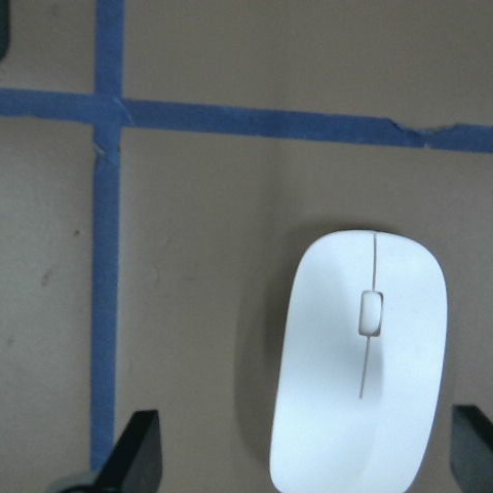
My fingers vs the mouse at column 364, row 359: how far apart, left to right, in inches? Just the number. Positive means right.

0.9

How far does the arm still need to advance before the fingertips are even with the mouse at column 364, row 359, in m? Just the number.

0.016

